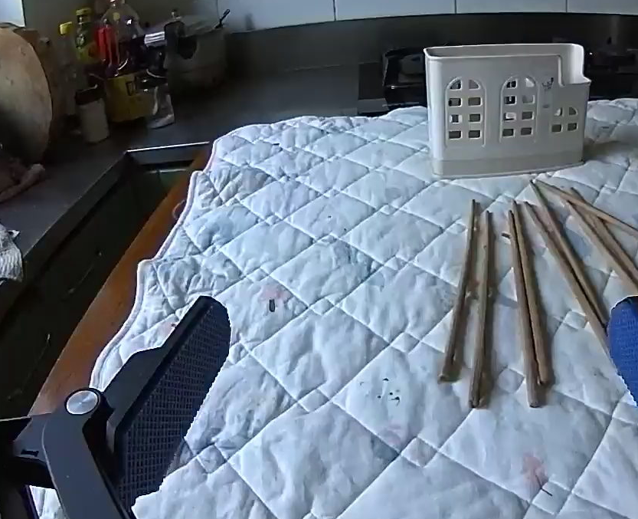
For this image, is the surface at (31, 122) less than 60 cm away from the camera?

No.

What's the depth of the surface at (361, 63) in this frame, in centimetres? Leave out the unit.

117.3

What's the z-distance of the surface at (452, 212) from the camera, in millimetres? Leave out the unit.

458

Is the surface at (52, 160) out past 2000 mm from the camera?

No.

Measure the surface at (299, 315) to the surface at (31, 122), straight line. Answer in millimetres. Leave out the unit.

712

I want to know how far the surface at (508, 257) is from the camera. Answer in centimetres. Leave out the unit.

38.6

